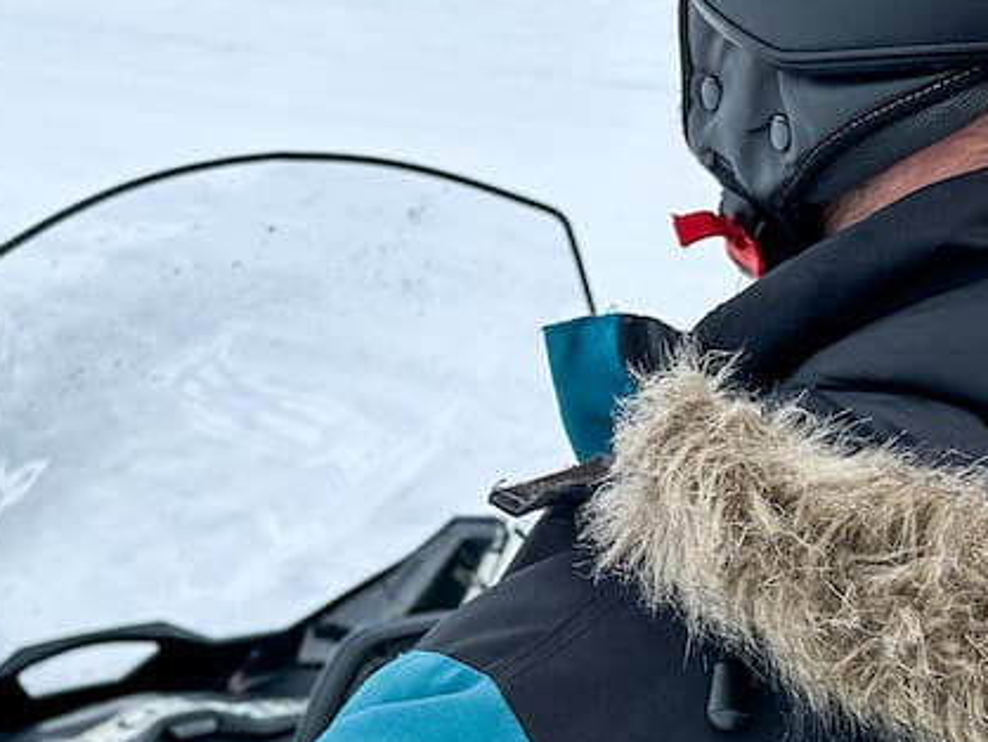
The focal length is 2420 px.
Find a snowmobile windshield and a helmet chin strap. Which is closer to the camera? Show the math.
Snowmobile windshield: pixel (154, 445), depth ≈ 116.1 cm
Helmet chin strap: pixel (804, 128), depth ≈ 78.1 cm
Comparison: 78.1 < 116.1
Closer to the camera: helmet chin strap
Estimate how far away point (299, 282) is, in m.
1.18
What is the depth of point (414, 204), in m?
1.19
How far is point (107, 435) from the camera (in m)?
1.15
